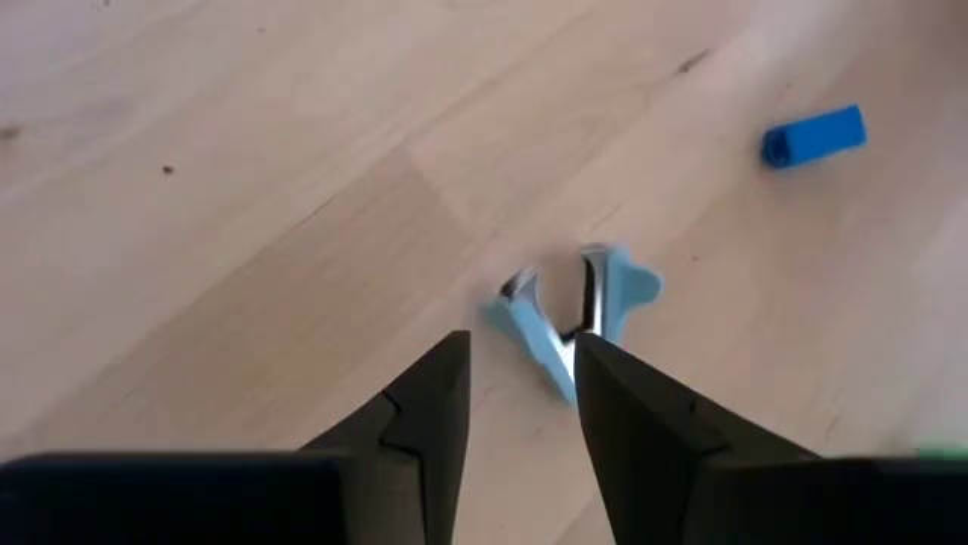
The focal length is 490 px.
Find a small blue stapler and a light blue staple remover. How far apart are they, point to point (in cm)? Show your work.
Small blue stapler: at (812, 137), depth ≈ 19.7 cm
Light blue staple remover: at (616, 288), depth ≈ 17.5 cm
Gap in the image plane ≈ 10.5 cm
Depth gap = 19.7 − 17.5 = 2.2 cm
Total distance = √(gap in the image plane² + depth gap²) = √(10.5² + 2.2²) = 10.7 cm
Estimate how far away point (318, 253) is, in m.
0.152
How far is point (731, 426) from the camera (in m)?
0.066
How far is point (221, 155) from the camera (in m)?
0.145
